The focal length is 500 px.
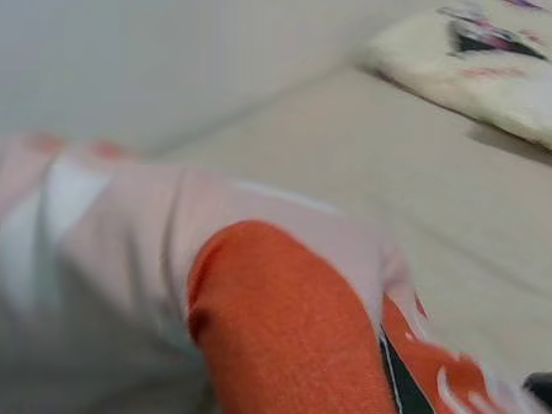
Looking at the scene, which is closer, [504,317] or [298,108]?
[504,317]

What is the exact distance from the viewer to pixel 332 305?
69mm

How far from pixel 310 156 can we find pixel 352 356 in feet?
2.646

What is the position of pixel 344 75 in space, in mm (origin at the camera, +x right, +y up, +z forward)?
(149, 284, 1093)

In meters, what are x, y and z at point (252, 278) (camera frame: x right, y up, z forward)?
(-0.003, -0.010, 0.072)

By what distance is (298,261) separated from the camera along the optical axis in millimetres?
74

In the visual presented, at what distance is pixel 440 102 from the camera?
3.251 ft

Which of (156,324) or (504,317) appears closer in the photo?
(156,324)

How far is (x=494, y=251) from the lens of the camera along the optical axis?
69.5 cm

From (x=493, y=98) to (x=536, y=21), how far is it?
0.428 m

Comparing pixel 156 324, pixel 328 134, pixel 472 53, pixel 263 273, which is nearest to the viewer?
pixel 263 273

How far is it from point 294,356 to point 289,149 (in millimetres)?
824

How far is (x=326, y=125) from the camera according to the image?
933mm

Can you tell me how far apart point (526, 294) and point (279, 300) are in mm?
656

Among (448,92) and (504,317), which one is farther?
(448,92)

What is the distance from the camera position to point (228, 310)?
0.228ft

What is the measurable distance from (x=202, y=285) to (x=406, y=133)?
34.86 inches

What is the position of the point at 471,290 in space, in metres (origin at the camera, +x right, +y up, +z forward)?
(0.251, -0.108, 0.638)

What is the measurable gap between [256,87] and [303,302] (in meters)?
0.932

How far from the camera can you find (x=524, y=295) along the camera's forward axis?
2.069 ft

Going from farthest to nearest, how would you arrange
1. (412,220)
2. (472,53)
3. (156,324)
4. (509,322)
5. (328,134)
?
(472,53) > (328,134) > (412,220) > (509,322) > (156,324)

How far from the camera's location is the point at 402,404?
68 millimetres

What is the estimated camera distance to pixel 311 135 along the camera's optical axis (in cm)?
90.8
